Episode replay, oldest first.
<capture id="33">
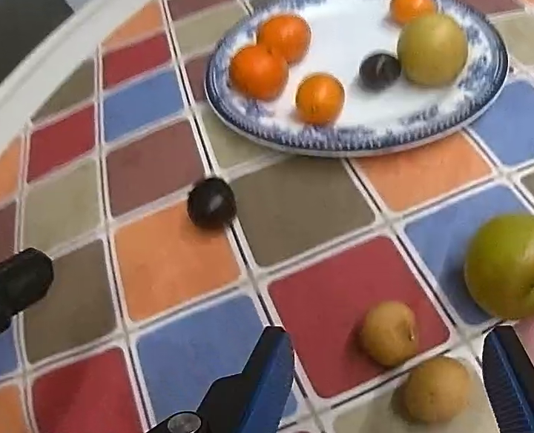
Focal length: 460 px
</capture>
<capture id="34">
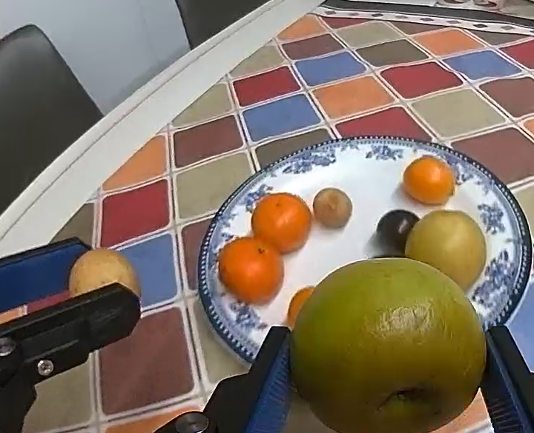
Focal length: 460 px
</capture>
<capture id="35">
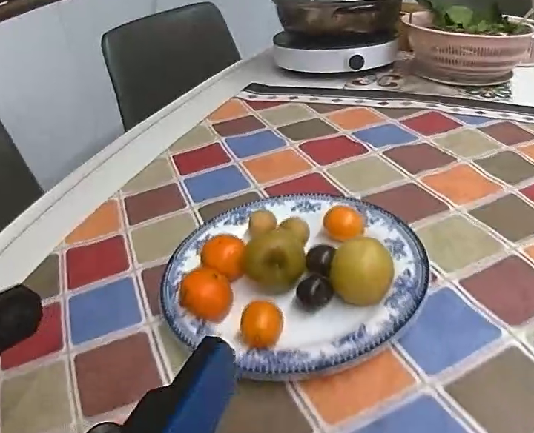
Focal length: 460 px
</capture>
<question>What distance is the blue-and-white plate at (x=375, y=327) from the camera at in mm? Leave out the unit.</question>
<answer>300</answer>
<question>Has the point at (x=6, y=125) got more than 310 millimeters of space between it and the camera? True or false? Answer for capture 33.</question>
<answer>True.</answer>
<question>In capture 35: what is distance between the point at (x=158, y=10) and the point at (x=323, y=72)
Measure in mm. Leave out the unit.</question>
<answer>853</answer>
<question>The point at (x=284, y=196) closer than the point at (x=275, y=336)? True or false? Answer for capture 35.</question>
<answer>False.</answer>
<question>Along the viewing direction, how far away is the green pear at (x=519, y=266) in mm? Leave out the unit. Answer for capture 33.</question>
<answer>159</answer>
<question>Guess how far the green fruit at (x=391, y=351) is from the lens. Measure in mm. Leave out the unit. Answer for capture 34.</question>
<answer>87</answer>
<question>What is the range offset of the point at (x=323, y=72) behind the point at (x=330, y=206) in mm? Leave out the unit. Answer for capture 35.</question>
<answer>343</answer>
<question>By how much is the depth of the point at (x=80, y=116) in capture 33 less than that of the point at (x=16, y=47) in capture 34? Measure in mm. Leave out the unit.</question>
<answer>388</answer>
